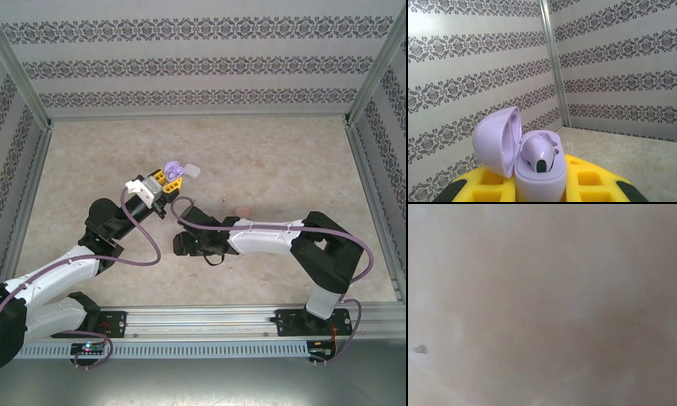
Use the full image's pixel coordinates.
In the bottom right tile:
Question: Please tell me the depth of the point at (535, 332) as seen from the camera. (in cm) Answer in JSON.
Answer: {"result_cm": 11.9}

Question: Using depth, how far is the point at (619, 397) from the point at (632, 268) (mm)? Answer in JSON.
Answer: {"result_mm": 34}

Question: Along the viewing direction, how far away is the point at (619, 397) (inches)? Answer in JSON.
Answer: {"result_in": 4.2}

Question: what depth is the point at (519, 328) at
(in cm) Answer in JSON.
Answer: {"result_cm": 12.1}

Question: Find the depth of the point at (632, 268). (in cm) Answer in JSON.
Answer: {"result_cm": 10.4}

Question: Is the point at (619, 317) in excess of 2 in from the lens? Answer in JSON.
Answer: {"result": true}

